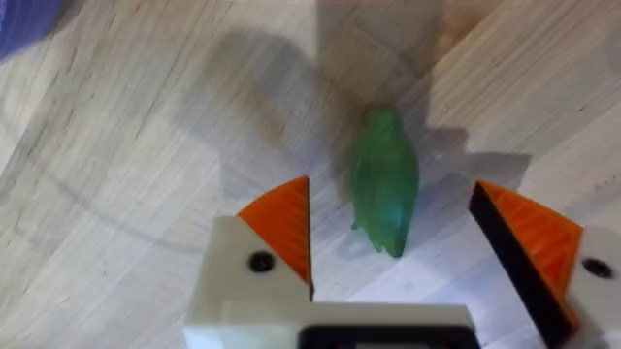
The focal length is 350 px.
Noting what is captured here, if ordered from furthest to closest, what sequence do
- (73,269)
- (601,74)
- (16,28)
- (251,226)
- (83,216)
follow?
1. (73,269)
2. (83,216)
3. (601,74)
4. (16,28)
5. (251,226)

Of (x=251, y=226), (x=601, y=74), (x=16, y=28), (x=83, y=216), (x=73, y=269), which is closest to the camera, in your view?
(x=251, y=226)

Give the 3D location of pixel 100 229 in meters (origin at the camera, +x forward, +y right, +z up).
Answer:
(0.225, -0.132, -0.033)

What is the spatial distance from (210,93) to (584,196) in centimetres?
23.6

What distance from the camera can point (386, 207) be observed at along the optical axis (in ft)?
0.628

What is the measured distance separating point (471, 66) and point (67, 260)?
10.83 inches

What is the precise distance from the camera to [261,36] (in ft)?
0.549

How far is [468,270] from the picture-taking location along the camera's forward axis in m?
0.256

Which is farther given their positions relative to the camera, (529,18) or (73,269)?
(73,269)

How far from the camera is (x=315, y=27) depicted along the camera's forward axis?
166mm

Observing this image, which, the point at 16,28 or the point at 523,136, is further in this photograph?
the point at 523,136

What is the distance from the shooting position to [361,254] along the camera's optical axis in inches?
9.60

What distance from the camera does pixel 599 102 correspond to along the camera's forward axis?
0.191 m

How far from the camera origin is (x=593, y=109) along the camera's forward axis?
0.632 feet

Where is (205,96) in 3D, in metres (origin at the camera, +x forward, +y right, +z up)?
(0.182, -0.053, 0.042)

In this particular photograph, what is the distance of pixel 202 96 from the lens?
0.182 m

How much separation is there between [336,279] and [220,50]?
0.172 m

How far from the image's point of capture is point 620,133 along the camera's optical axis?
20.1cm

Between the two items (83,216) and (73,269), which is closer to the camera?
(83,216)

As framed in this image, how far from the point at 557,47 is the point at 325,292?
0.206m

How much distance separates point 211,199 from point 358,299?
5.37 inches

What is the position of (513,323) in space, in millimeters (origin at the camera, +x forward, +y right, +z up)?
(291, 170, -120)

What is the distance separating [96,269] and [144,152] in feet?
0.346
